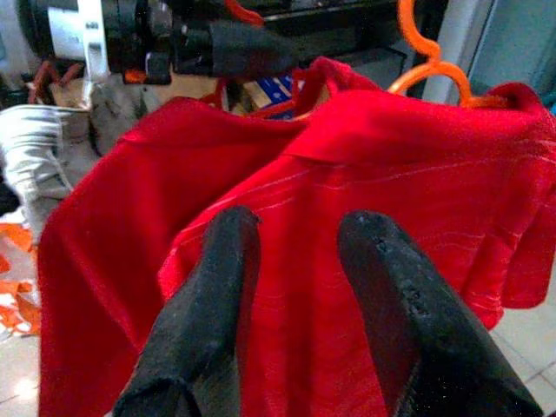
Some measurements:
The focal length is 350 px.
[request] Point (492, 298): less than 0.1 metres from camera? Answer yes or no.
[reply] no
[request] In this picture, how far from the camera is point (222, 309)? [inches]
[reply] approx. 2.4 inches
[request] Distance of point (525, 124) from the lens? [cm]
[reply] approx. 21.8 centimetres
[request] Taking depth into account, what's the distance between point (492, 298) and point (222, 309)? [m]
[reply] approx. 0.351 metres
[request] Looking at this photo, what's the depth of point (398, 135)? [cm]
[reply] approx. 19.6 centimetres
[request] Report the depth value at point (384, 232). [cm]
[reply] approx. 8.2 centimetres
